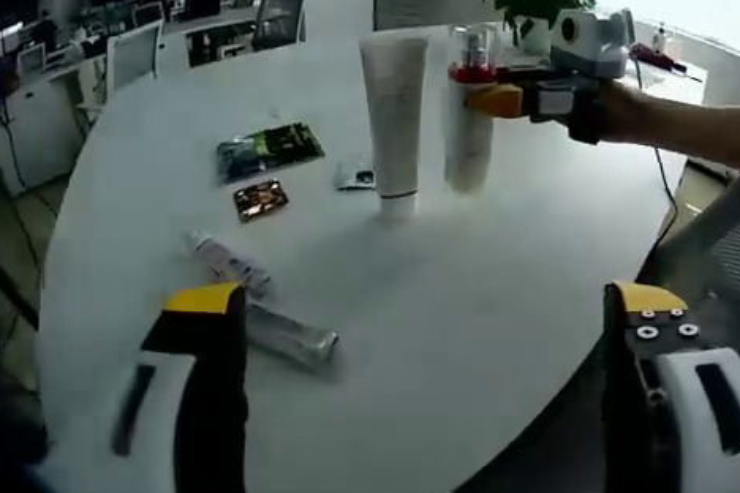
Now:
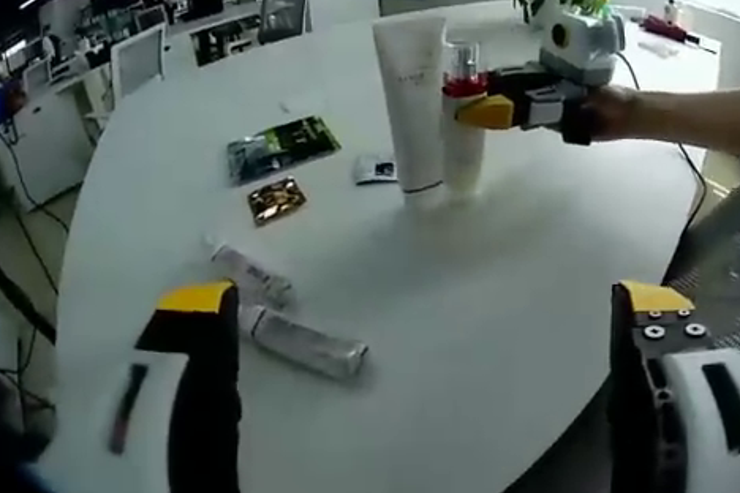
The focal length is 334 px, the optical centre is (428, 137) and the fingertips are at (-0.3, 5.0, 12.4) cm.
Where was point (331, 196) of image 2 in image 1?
[313, 199]
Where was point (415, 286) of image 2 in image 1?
[388, 285]
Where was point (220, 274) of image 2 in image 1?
[205, 265]
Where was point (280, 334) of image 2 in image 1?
[259, 323]
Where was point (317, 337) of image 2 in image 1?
[292, 326]
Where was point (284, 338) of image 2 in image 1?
[262, 327]
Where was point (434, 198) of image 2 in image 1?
[409, 205]
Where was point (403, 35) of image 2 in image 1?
[391, 52]
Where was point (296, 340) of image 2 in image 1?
[273, 329]
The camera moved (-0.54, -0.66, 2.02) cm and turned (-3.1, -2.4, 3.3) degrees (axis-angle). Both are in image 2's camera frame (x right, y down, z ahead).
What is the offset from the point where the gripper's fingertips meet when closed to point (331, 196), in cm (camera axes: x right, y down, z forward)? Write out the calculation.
Match in image 1: (313, 199)
Lens distortion: too large to triangulate
Estimated depth ~ 35.4 cm
Right of the camera ~ -10.7 cm
Down from the camera ~ 6.5 cm
From the fingertips = (right, down, depth) - fingertips = (-10.7, 6.5, 35.4) - (-0.3, 5.0, 12.4) = (-10.4, 1.5, 23.0) cm
Between the fingers? no
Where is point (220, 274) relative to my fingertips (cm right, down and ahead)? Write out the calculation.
Match in image 1: (205, 265)
Lens distortion: too large to triangulate
Estimated depth ~ 23.2 cm
Right of the camera ~ -18.1 cm
Down from the camera ~ 11.9 cm
From the fingertips = (right, down, depth) - fingertips = (-18.1, 11.9, 23.2) - (-0.3, 5.0, 12.4) = (-17.8, 6.9, 10.8) cm
Between the fingers? no
